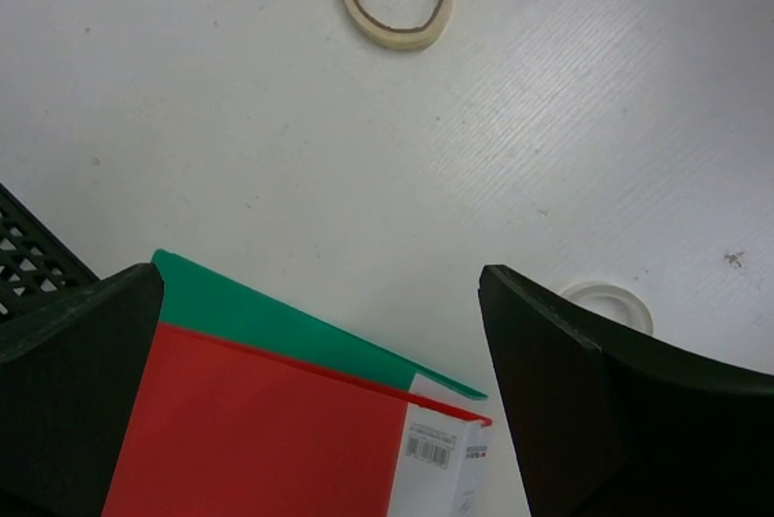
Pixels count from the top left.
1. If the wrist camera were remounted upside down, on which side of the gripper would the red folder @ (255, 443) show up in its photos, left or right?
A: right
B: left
A
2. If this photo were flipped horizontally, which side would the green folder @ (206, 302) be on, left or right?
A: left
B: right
B
